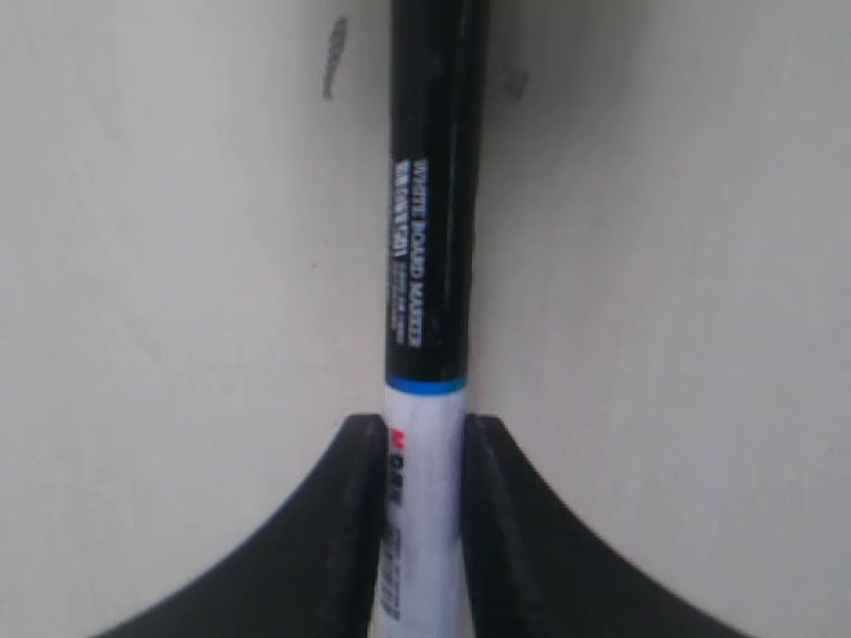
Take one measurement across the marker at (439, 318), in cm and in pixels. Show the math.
Actual size ≈ 1.3 cm
Edge pixels: (387, 317), (468, 320)
Size in pixels = √((468 − 387)² + (320 − 317)²) = 81 px
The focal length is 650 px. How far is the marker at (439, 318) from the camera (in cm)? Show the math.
Distance from the camera = focal length × actual size ÷ size in pixels = 650 × 1.3 ÷ 81 = 10.4 cm
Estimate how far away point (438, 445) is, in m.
0.103
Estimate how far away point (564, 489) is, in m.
0.141
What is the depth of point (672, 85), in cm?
11.2
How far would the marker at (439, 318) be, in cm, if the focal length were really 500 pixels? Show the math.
Distance from the camera = focal length × actual size ÷ size in pixels = 500 × 1.3 ÷ 81 = 8.0 cm
